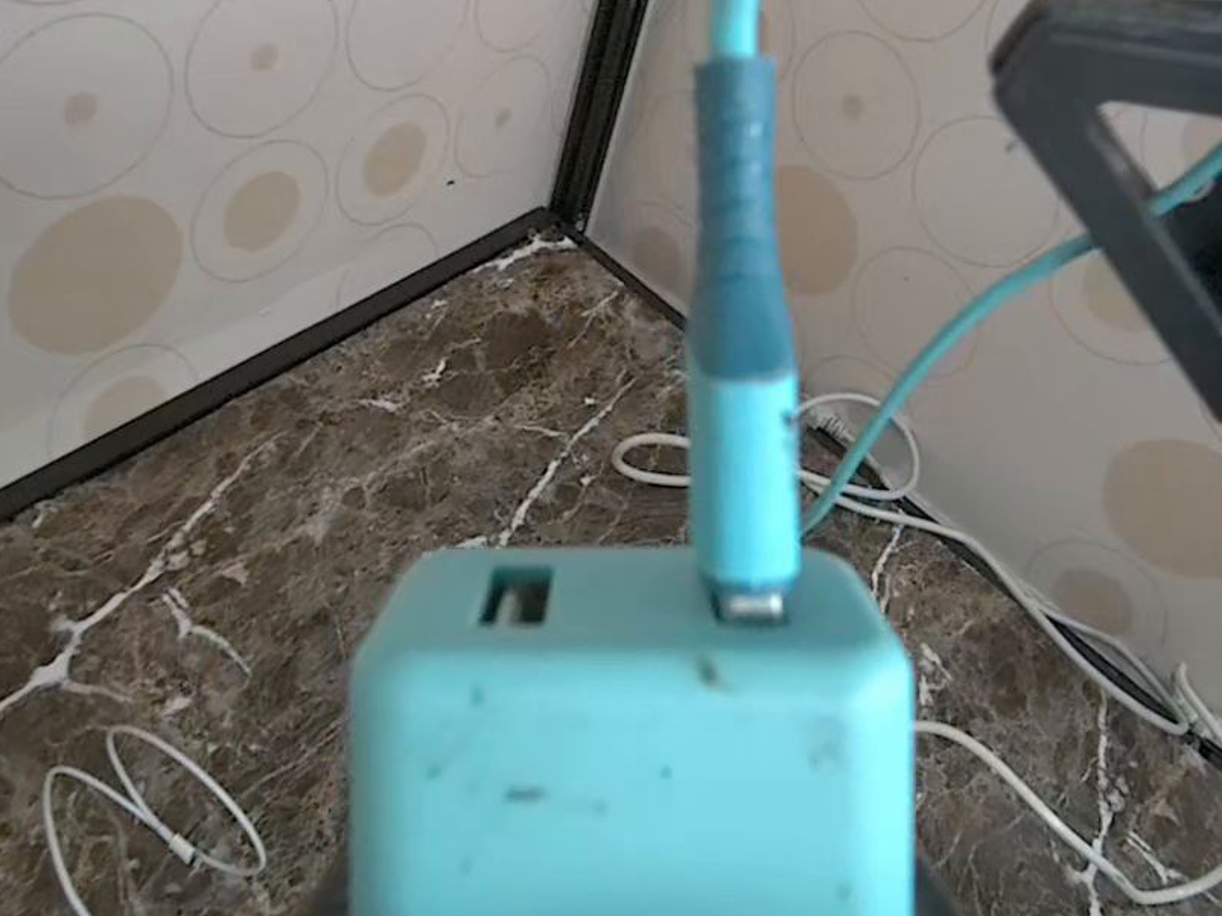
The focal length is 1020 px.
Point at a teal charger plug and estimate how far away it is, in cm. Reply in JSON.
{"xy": [630, 776], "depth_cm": 6.9}
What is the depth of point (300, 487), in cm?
66.1
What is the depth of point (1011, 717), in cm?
67.2
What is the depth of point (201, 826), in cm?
51.3
